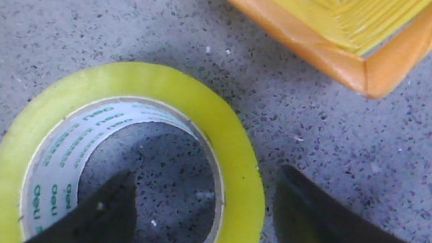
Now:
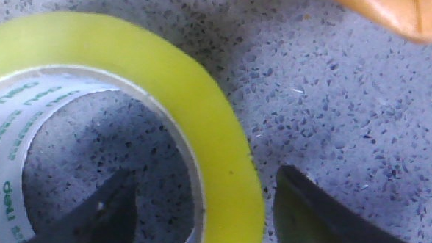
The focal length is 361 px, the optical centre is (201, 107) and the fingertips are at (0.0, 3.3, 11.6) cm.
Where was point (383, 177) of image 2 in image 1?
[360, 205]
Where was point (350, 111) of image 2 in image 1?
[335, 151]
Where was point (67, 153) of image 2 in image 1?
[115, 167]
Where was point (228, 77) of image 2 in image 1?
[243, 119]
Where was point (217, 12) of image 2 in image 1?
[238, 70]
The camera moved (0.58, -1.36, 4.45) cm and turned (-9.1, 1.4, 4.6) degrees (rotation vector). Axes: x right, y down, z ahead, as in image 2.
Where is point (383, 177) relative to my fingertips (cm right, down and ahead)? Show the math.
Match in image 1: (360, 205)
Lens distortion: small
With the camera's turn undone = (360, 205) rotated by (9.1, -1.4, -4.6) degrees = (350, 133)
Parallax in y = 133 - 177 = -44 px
Pixels from centre = 133 - 107 = 26 px
Depth = (focal length × move down - pixels from centre × move ahead) / parallax = (361 × (-1.36) - 26 × 4.45) / (-44) = (-490.96 - 115.7) / (-44) = -606.66 / (-44) = 13.8 cm
Right of the camera ≈ 6.8 cm
Down from the camera ≈ 2.6 cm
From the fingertips = (right, down, depth) - fingertips = (6.8, 2.6, 13.8) - (0.0, 3.3, 11.6) = (6.8, -0.7, 2.2) cm
Would closing now pinch that exact spot? no
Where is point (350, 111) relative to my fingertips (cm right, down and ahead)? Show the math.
Match in image 1: (335, 151)
Lens distortion: small
With the camera's turn undone = (335, 151) rotated by (9.1, -1.4, -4.6) degrees = (325, 83)
Parallax in y = 83 - 111 = -28 px
Pixels from centre = 83 - 107 = -24 px
Depth = (focal length × move down - pixels from centre × move ahead) / parallax = (361 × (-1.36) - (-24) × 4.45) / (-28) = (-490.96 - (-106.8)) / (-28) = -384.16 / (-28) = 13.7 cm
Right of the camera = (x - centre x) × depth / focal length = (350 - 201) × 13.7 / 361 = 5.7 cm
Down from the camera = (y - centre y) × depth / focal length = (111 - 107) × 13.7 / 361 = 0.2 cm
From the fingertips = (right, down, depth) - fingertips = (5.7, 0.2, 13.7) - (0.0, 3.3, 11.6) = (5.7, -3.1, 2.1) cm
Would closing now pinch that exact spot? no
